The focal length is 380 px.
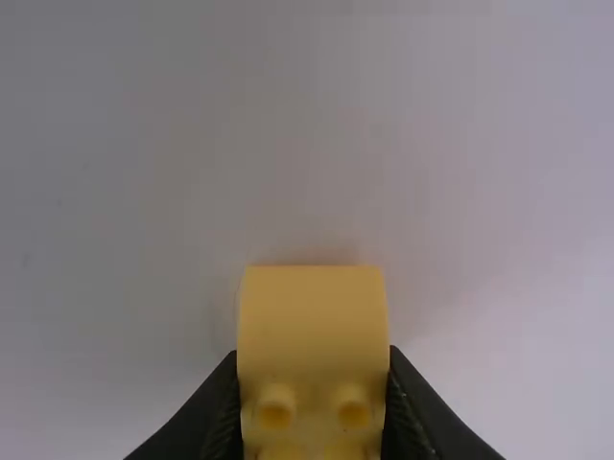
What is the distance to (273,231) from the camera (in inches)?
3.46

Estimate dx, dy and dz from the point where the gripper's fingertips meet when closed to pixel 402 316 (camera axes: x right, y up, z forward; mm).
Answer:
(25, 10, 15)

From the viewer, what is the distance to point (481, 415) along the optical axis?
0.142m

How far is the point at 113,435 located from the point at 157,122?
8.5 centimetres

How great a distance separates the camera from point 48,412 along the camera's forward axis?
9.2cm

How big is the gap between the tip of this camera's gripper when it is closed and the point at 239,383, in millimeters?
25

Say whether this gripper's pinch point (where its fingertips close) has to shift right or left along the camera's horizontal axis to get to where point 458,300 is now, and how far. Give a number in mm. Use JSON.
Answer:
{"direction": "right", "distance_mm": 43}

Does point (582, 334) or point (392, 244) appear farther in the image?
point (582, 334)

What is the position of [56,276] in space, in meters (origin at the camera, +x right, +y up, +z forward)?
(-0.055, -0.009, 0.079)

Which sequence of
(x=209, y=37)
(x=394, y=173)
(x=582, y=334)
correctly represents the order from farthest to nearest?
(x=582, y=334) → (x=394, y=173) → (x=209, y=37)

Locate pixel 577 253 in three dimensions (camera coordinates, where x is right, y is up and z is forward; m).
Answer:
(0.083, -0.006, 0.118)

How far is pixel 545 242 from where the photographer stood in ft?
0.369

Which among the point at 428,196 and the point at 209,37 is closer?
the point at 209,37

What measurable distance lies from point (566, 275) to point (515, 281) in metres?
0.020

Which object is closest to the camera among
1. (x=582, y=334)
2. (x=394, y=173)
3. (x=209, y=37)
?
(x=209, y=37)

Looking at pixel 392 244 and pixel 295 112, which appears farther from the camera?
pixel 392 244

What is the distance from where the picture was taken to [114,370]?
0.092 m

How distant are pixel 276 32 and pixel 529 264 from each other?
0.321 feet

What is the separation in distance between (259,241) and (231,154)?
0.021 meters

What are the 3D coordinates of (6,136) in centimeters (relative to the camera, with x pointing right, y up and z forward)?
(-5.5, 1.7, 6.6)

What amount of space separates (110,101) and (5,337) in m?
0.058

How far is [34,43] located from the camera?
6.2 centimetres

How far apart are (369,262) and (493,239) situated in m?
0.038

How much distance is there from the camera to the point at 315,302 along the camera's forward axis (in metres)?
0.080

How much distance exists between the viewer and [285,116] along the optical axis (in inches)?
3.05

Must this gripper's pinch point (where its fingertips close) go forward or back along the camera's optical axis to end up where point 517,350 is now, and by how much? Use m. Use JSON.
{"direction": "forward", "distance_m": 0.036}

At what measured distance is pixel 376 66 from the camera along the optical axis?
7.8cm
